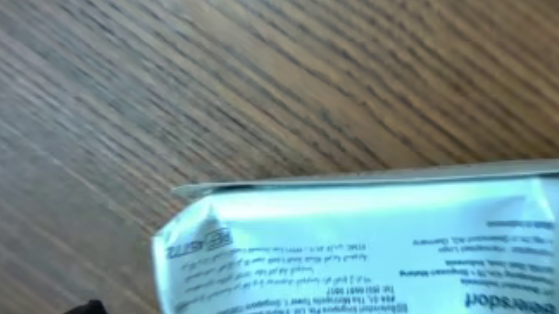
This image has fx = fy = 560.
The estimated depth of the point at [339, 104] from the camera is 11 cm.
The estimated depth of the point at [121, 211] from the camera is 13 cm.
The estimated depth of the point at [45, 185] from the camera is 13 cm.
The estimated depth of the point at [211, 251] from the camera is 9 cm.
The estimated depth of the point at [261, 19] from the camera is 11 cm.
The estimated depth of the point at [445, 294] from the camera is 8 cm.
